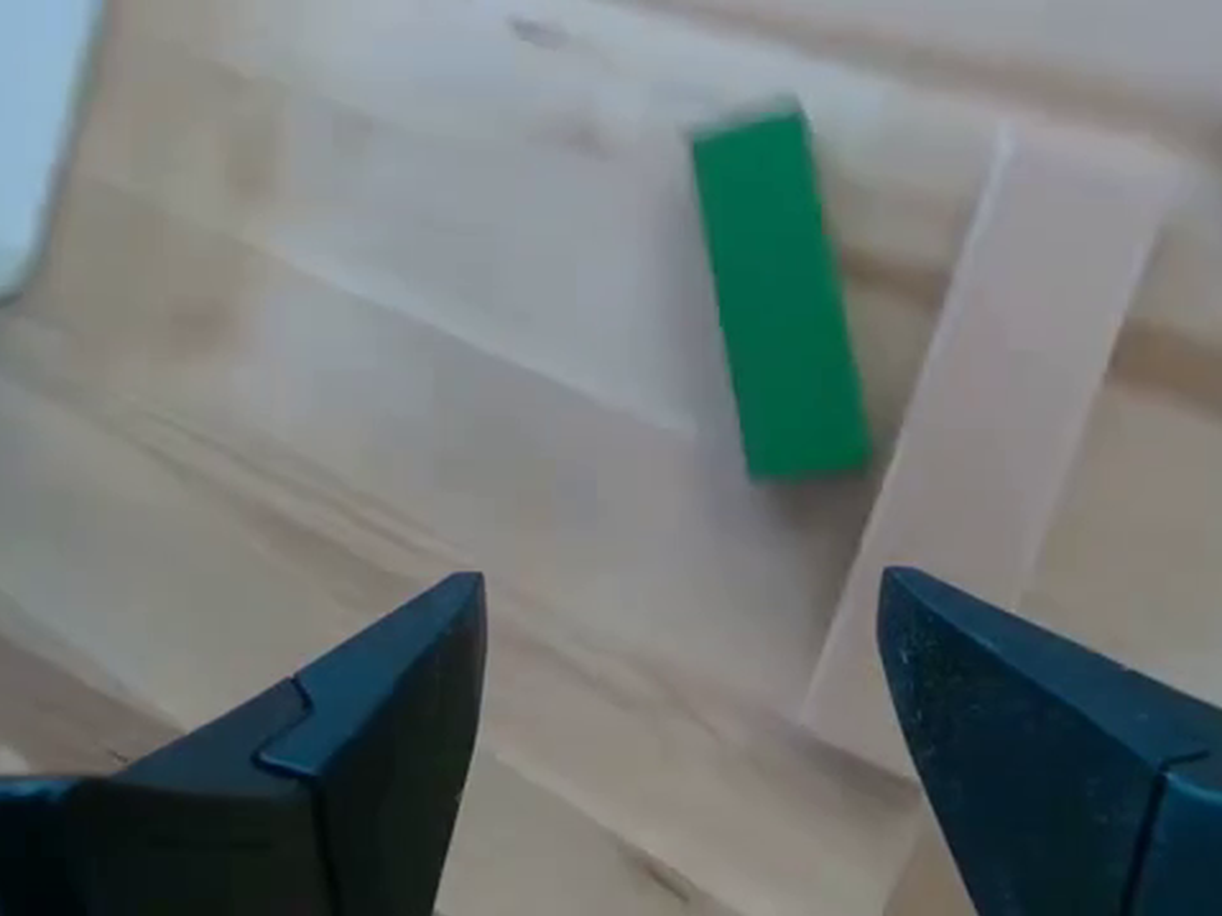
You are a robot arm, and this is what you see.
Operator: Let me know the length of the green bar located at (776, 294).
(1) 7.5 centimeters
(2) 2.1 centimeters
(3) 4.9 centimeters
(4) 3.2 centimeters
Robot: (1) 7.5 centimeters
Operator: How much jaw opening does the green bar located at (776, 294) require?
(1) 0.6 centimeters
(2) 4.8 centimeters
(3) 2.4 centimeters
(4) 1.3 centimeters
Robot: (3) 2.4 centimeters
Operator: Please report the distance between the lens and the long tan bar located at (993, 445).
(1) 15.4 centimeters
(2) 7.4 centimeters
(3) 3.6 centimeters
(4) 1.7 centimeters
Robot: (1) 15.4 centimeters
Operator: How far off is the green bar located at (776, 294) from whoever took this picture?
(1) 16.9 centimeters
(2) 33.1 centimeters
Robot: (1) 16.9 centimeters
